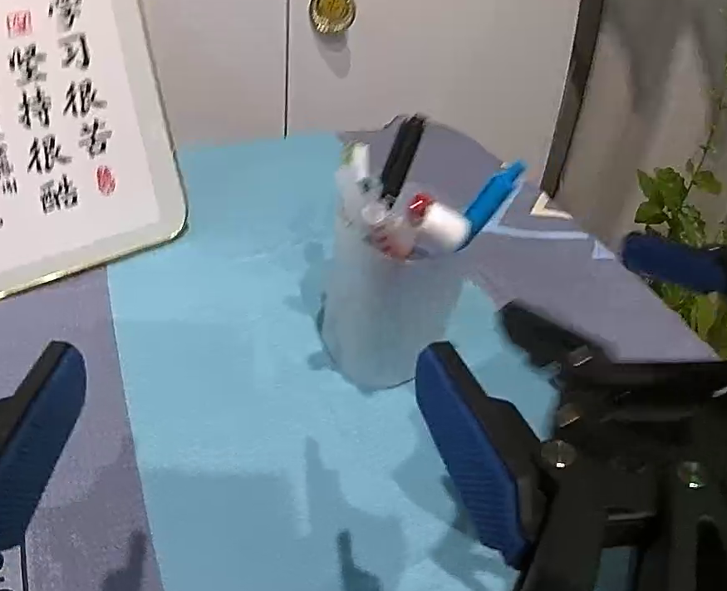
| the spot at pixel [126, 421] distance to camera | 0.245 meters. |
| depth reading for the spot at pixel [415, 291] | 0.243 meters. |
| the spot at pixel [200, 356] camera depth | 0.288 meters. |
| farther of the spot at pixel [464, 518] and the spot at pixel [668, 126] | The spot at pixel [668, 126]. |
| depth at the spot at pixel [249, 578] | 0.197 meters. |
